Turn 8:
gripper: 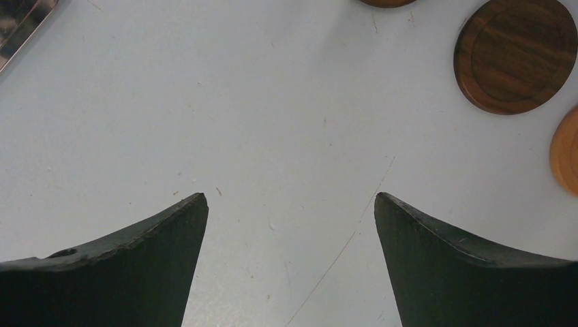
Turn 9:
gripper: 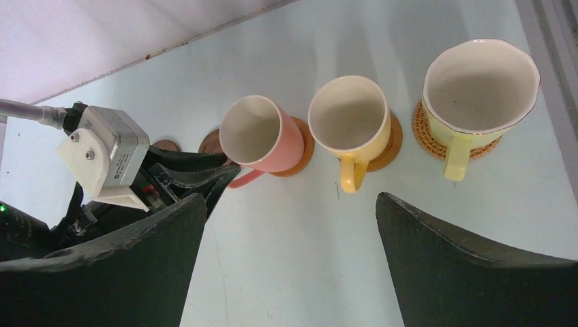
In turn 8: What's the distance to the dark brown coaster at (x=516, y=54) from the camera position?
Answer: roughly 22.1 cm
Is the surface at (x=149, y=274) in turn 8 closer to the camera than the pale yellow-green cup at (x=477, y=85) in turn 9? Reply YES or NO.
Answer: YES
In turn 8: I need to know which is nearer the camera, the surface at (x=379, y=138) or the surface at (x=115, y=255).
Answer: the surface at (x=115, y=255)
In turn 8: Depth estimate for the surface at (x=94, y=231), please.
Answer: roughly 26.0 cm
